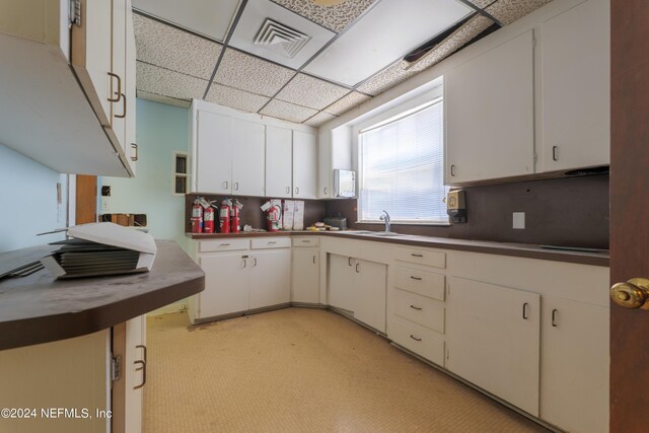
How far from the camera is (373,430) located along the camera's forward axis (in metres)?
1.34

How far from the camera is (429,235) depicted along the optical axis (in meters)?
2.50

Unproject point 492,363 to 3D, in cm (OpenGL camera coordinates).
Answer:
(96, -84, -154)

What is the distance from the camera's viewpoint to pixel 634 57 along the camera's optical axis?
606 millimetres

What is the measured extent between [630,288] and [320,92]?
2.68m

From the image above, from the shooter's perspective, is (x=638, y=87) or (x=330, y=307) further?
(x=330, y=307)

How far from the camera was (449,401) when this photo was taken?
61.6 inches

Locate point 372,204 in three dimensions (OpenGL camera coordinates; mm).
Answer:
(587, 148, -3264)

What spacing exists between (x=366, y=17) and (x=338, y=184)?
1.82 m

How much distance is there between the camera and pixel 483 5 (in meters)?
1.59

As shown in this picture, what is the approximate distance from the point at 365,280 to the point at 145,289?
7.40ft

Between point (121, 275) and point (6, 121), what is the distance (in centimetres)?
65

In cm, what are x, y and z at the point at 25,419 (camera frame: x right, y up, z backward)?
(-48, -33, -43)

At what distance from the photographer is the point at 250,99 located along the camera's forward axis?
9.53ft

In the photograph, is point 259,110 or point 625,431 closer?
point 625,431

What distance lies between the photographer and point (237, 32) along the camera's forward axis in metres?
1.85

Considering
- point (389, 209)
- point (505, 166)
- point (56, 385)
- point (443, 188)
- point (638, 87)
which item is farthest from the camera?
point (389, 209)

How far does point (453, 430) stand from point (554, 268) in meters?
0.95

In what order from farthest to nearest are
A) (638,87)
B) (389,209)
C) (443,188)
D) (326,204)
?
1. (326,204)
2. (389,209)
3. (443,188)
4. (638,87)

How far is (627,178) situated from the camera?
2.02ft

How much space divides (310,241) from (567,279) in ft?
7.76

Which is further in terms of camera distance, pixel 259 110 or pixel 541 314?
pixel 259 110

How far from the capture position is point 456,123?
202 centimetres
